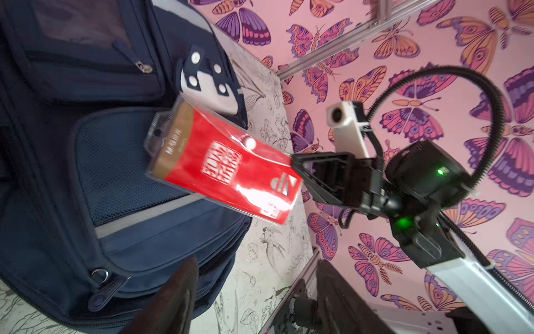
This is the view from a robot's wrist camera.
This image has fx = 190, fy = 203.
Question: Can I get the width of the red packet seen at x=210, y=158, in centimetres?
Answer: about 7.7 cm

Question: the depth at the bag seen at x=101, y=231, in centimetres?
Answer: about 15.5 cm

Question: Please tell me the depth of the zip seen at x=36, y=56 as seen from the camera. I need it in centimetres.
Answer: about 17.2 cm

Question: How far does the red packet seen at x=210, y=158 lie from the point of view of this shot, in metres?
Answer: about 0.191 m

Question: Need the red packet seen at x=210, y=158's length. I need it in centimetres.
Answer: about 16.0 cm

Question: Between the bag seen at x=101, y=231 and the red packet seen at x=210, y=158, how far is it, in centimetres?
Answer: about 10.6 cm

